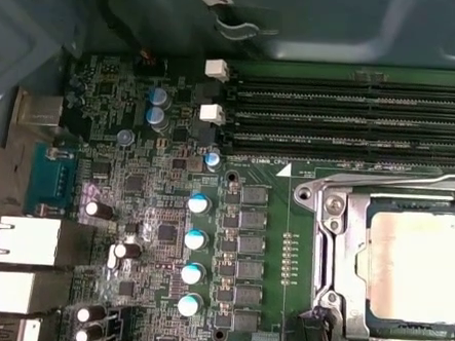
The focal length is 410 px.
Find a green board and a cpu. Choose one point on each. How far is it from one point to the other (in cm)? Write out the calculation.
Green board: pixel (156, 263), depth ≈ 17.4 cm
Cpu: pixel (415, 265), depth ≈ 16.5 cm
Offset in the image plane ≈ 10.8 cm
Depth offset = 17.4 - 16.5 = 0.9 cm
Total distance = √(offset in the image plane² + depth offset²) = √(10.8² + 0.9²) = 10.8 cm
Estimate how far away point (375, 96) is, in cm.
18.7
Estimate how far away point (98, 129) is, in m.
0.186
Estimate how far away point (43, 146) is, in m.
0.175
